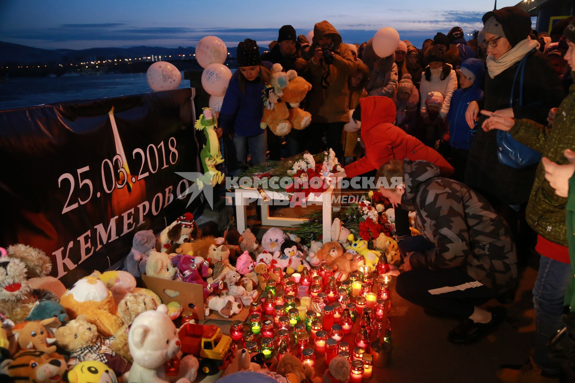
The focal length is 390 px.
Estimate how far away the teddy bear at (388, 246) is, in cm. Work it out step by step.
Edges: (377, 237), (399, 262)
Physical span ≈ 27.7 cm
Span in pixels = √((399 - 377)² + (262 - 237)²) = 33 px
Depth = focal length × physical span / span in pixels = 390 × 27.7 / 33 = 327.4 cm
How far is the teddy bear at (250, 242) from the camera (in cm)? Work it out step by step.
Edges: (249, 228), (249, 253)
Physical span ≈ 21.0 cm
Span in pixels = 253 - 228 = 25 px
Depth = focal length × physical span / span in pixels = 390 × 21.0 / 25 = 327.6 cm
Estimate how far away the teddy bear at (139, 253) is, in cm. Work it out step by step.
Edges: (151, 230), (133, 276)
Physical span ≈ 37.0 cm
Span in pixels = √((151 - 133)² + (276 - 230)²) = 49 px
Depth = focal length × physical span / span in pixels = 390 × 37.0 / 49 = 294.5 cm
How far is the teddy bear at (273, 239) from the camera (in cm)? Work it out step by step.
Edges: (281, 229), (264, 250)
Physical span ≈ 22.3 cm
Span in pixels = √((281 - 264)² + (250 - 229)²) = 27 px
Depth = focal length × physical span / span in pixels = 390 × 22.3 / 27 = 322.1 cm
